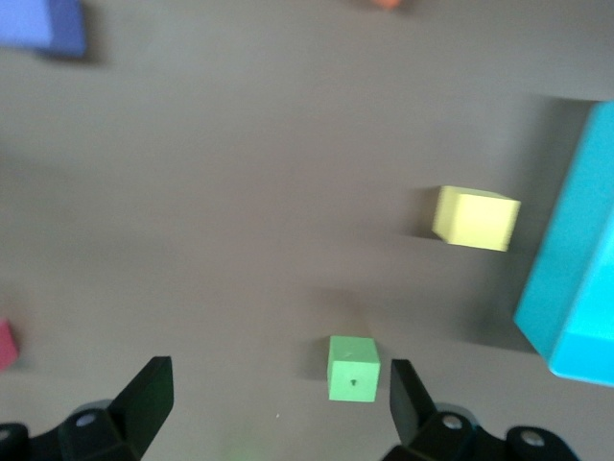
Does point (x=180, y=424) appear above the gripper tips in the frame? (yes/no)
No
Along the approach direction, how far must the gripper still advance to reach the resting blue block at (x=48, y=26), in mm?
232 mm
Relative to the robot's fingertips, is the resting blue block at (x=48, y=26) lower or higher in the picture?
Higher
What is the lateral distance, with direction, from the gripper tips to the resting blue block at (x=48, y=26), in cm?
Left by 24.5 cm
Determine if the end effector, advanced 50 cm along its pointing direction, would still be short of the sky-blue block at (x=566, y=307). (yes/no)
No
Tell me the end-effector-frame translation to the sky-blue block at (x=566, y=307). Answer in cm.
Right by 30.3 cm; down by 5.5 cm; forward by 24.3 cm
